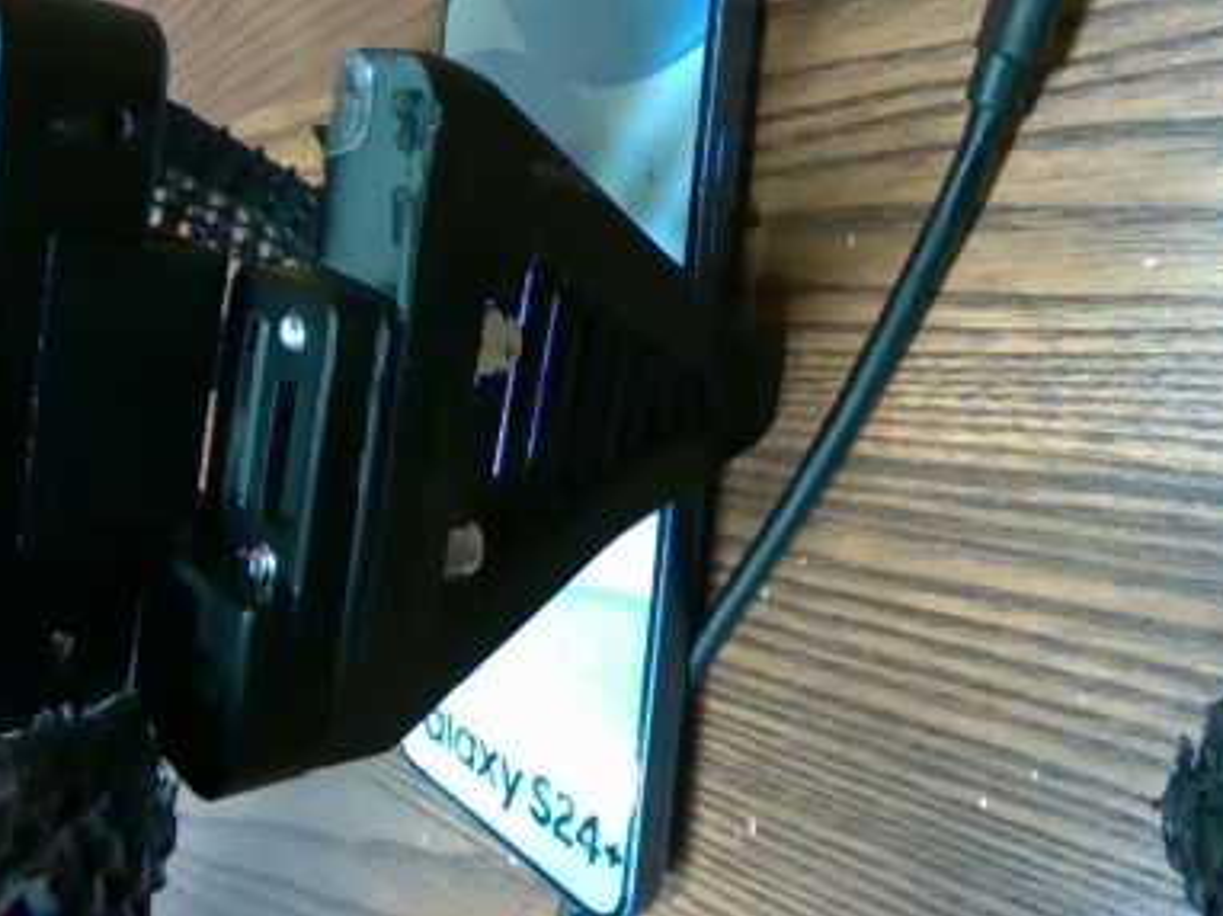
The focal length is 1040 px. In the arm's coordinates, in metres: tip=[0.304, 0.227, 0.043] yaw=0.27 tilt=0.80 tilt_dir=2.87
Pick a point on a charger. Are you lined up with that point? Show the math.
Charger: pixel (872, 344)
Spot straight below the gripper: (969, 620)
Offset right in the picture ≈ -0.013 m
Offset up in the picture ≈ 0.036 m
Picture right, in the arm's axes = (cos(yaw), sin(yaw)) = (cos(0.27), sin(0.27)) = (0.964, 0.267)
Picture up, in the arm's axes = (-sin(yaw), cos(yaw)) = (-0.267, 0.964)
Move = offset right × picture right + offset up × picture up = -0.013 × (0.964, 0.267) + 0.036 × (-0.267, 0.964) = (-0.022, 0.031) m
Target = tip + move = (0.304, 0.227) + (-0.022, 0.031) = (0.282, 0.258) m
Length of the move = √((-0.022)² + 0.031²) = 0.038 m
Lined up (within 0.02 m)? 0.038 ≥ 0.02, so no
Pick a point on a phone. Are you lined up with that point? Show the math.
Phone: pixel (609, 97)
Spot straight below the gripper: (969, 620)
Offset right in the picture ≈ -0.058 m
Offset up in the picture ≈ 0.073 m
Picture right, in the arm's axes = (cos(yaw), sin(yaw)) = (cos(0.27), sin(0.27)) = (0.964, 0.267)
Picture up, in the arm's axes = (-sin(yaw), cos(yaw)) = (-0.267, 0.964)
Move = offset right × picture right + offset up × picture up = -0.058 × (0.964, 0.267) + 0.073 × (-0.267, 0.964) = (-0.075, 0.055) m
Target = tip + move = (0.304, 0.227) + (-0.075, 0.055) = (0.229, 0.282) m
Length of the move = √((-0.075)² + 0.055²) = 0.093 m
Lined up (within 0.02 m)? 0.093 ≥ 0.02, so no
